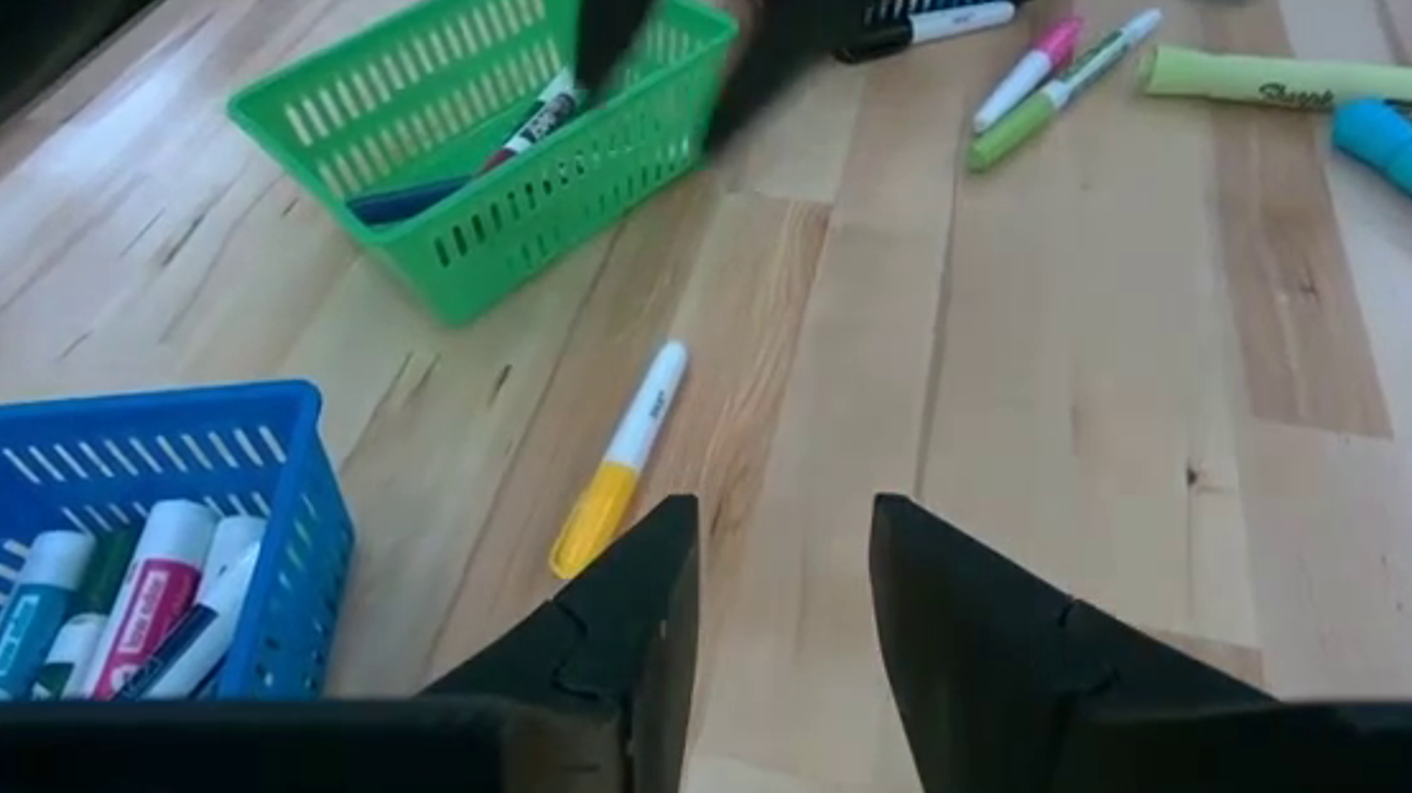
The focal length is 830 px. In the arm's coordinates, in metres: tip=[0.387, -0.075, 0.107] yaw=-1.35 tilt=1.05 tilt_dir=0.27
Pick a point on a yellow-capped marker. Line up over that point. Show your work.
Yellow-capped marker: at (620, 457)
Where the gripper would land: (806, 781)
Offset right in the image ≈ -0.048 m
Offset up in the image ≈ 0.087 m
Image right, in the arm's axes = (cos(yaw), sin(yaw)) = (cos(-1.35), sin(-1.35)) = (0.219, -0.976)
Image up, in the arm's axes = (-sin(yaw), cos(yaw)) = (0.976, 0.219)
Move = offset right * image right + offset up * image up = -0.048 * (0.219, -0.976) + 0.087 * (0.976, 0.219) = (0.074, 0.066) m
Target = tip + move = (0.387, -0.075) + (0.074, 0.066) = (0.461, -0.009) m
Distance to move = sqrt(0.074^2 + 0.066^2) = 0.099 m
Lined up to begin with (within 0.02 m)? 0.099 >= 0.02, so no
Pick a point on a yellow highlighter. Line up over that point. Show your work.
Yellow highlighter: at (1308, 82)
Where the gripper would land: (806, 781)
Offset right in the image ≈ 0.213 m
Offset up in the image ≈ 0.241 m
Image right, in the arm's axes = (cos(yaw), sin(yaw)) = (cos(-1.35), sin(-1.35)) = (0.219, -0.976)
Image up, in the arm's axes = (-sin(yaw), cos(yaw)) = (0.976, 0.219)
Move = offset right * image right + offset up * image up = 0.213 * (0.219, -0.976) + 0.241 * (0.976, 0.219) = (0.282, -0.155) m
Target = tip + move = (0.387, -0.075) + (0.282, -0.155) = (0.669, -0.230) m
Distance to move = sqrt(0.282^2 + (-0.155)^2) = 0.322 m
Lined up to begin with (within 0.02 m)? 0.322 >= 0.02, so no
